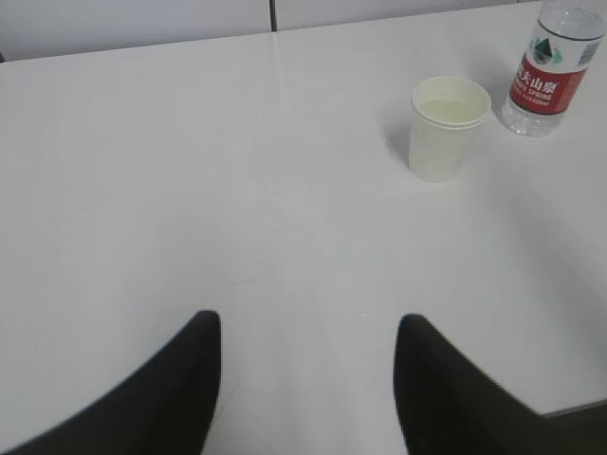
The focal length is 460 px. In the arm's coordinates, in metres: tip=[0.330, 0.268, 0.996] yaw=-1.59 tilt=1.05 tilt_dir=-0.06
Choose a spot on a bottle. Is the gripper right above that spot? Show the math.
Bottle: pixel (553, 71)
Going straight down, the gripper lands: below the image
Offset right in the image ≈ 0.243 m
Offset up in the image ≈ 0.350 m
Image right, in the arm's axes = (cos(yaw), sin(yaw)) = (cos(-1.59), sin(-1.59)) = (-0.019, -1.000)
Image up, in the arm's axes = (-sin(yaw), cos(yaw)) = (1.000, -0.019)
Move = offset right × image right + offset up × image up = 0.243 × (-0.019, -1.000) + 0.350 × (1.000, -0.019) = (0.345, -0.250) m
Goal = tip + move = (0.330, 0.268) + (0.345, -0.250) = (0.675, 0.018) m
Length of the move = √(0.345² + (-0.250)²) = 0.426 m
Lined up (within 0.02 m)? 0.426 ≥ 0.02, so no
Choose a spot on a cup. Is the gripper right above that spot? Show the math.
Cup: pixel (446, 128)
Going straight down, the gripper lands: below the image
Offset right in the image ≈ 0.127 m
Offset up in the image ≈ 0.266 m
Image right, in the arm's axes = (cos(yaw), sin(yaw)) = (cos(-1.59), sin(-1.59)) = (-0.019, -1.000)
Image up, in the arm's axes = (-sin(yaw), cos(yaw)) = (1.000, -0.019)
Move = offset right × image right + offset up × image up = 0.127 × (-0.019, -1.000) + 0.266 × (1.000, -0.019) = (0.264, -0.132) m
Goal = tip + move = (0.330, 0.268) + (0.264, -0.132) = (0.594, 0.136) m
Length of the move = √(0.264² + (-0.132)²) = 0.295 m
Lined up (within 0.02 m)? 0.295 ≥ 0.02, so no
